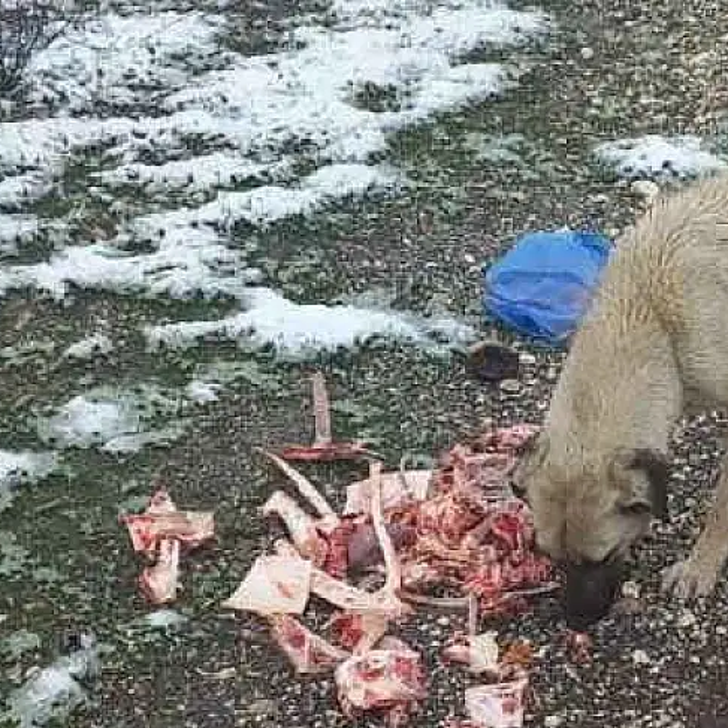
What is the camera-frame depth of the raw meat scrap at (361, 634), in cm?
593.0
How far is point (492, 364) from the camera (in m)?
7.47
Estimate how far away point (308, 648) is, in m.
5.83
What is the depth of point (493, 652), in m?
5.82
